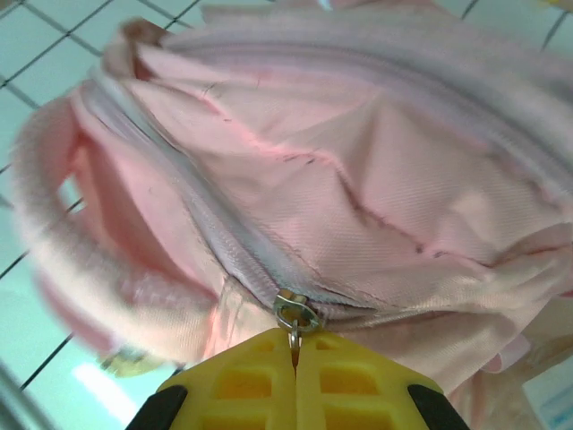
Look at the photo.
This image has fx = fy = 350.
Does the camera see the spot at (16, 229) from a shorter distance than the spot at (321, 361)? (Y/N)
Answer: N.
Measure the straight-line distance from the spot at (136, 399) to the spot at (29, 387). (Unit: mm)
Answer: 98 mm.
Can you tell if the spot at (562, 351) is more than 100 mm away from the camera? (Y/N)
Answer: Y.
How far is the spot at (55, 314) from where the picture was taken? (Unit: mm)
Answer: 325 mm.
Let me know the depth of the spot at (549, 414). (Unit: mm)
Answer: 261 mm.
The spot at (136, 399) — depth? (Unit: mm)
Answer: 303 mm.
